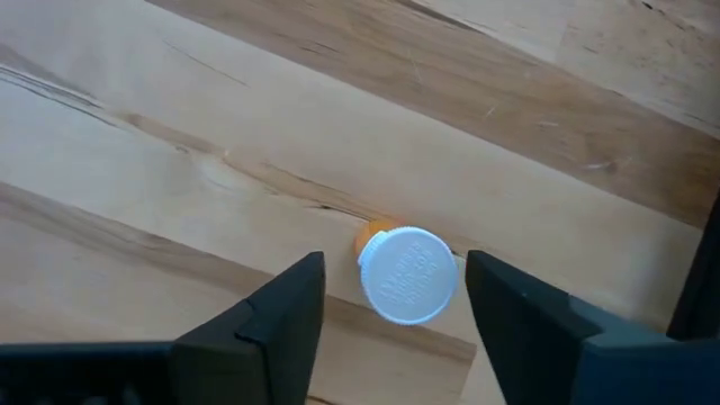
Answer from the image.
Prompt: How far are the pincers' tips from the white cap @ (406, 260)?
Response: The gap is 0.4 in.

